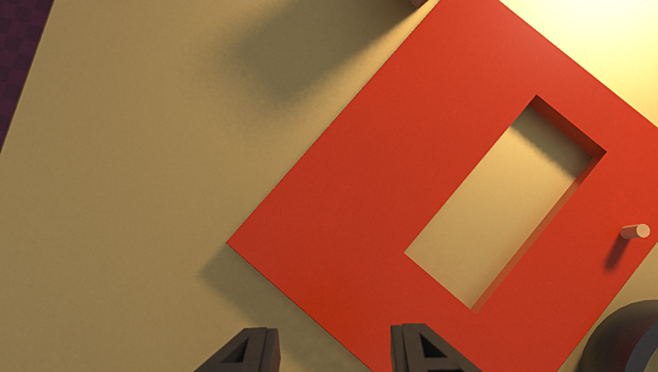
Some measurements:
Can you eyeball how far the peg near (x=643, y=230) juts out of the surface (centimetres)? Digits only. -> 1.7
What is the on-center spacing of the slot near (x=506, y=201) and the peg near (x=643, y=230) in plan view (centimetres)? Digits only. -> 6.7
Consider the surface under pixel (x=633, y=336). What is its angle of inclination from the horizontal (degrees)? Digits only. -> 90
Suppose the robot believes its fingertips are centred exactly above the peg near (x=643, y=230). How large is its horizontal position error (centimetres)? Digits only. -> 16.9
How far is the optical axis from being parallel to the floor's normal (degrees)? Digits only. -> 8
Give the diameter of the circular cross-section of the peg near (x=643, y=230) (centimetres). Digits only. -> 0.7
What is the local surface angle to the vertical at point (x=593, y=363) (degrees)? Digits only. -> 0
